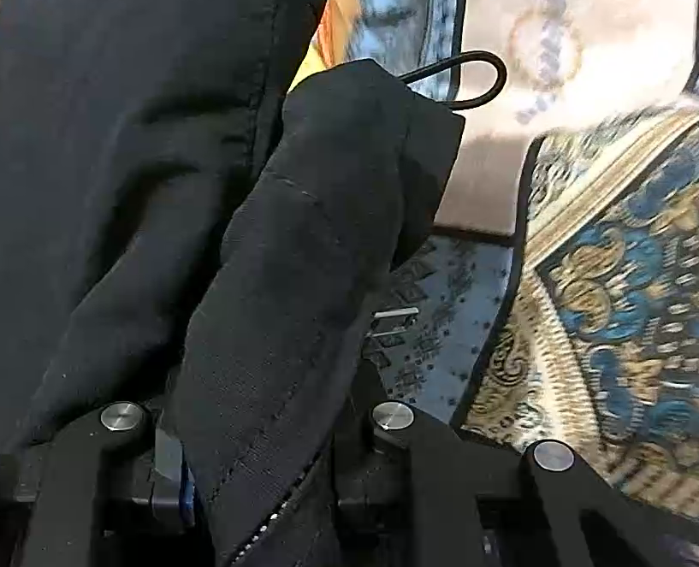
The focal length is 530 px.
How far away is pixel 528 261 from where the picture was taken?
23.2 centimetres

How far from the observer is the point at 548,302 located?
8.79 inches

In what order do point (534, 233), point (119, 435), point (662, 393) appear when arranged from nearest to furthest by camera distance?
point (119, 435) → point (662, 393) → point (534, 233)

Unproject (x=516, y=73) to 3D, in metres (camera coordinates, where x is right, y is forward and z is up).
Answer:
(0.104, 0.286, 0.118)

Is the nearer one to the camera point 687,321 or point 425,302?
point 687,321

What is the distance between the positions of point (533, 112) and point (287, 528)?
0.275m

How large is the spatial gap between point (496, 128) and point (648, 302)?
0.464ft

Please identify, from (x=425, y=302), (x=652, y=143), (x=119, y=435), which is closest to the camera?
(x=119, y=435)

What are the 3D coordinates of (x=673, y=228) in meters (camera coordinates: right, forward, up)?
(0.132, 0.184, 0.015)

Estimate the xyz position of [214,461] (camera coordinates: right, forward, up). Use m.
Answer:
(-0.020, 0.078, -0.028)

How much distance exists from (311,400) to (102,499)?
0.117 feet

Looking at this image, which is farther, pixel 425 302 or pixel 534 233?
pixel 425 302

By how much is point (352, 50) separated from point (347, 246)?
0.282 m

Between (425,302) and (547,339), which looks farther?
(425,302)

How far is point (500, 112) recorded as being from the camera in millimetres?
294

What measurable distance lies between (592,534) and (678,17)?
0.301m

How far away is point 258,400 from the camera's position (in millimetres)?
81

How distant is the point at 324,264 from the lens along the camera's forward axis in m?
0.093

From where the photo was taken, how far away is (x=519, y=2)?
0.867ft

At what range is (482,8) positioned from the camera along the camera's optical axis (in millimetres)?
274

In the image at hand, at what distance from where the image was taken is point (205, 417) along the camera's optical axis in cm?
8.0

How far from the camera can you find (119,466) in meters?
0.074

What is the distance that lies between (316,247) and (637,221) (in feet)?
0.537
